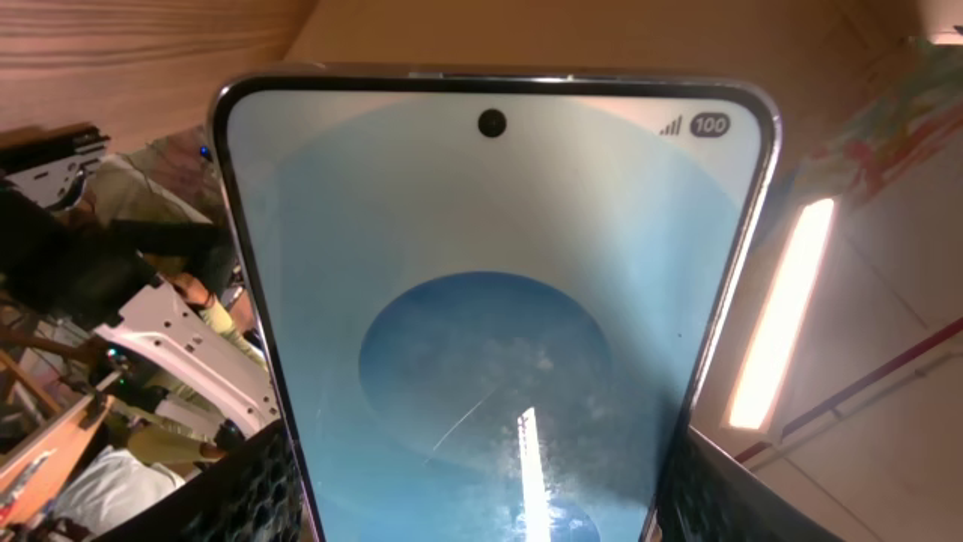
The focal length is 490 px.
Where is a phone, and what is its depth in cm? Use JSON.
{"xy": [492, 223], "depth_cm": 6.7}
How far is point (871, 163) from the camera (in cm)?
246.3
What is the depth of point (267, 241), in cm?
6.9
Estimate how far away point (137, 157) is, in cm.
207.7
